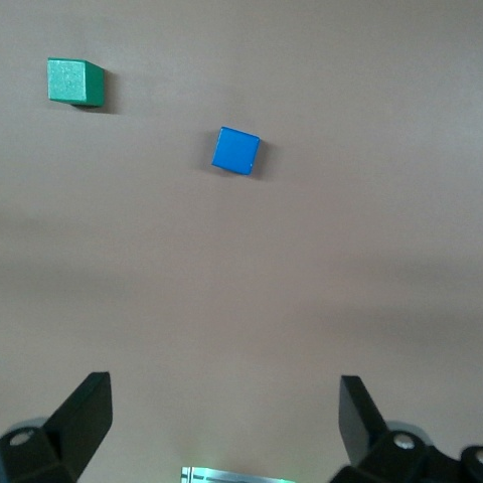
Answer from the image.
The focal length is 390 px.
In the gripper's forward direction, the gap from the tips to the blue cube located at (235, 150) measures 343 mm.
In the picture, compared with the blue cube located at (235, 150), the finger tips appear lower.
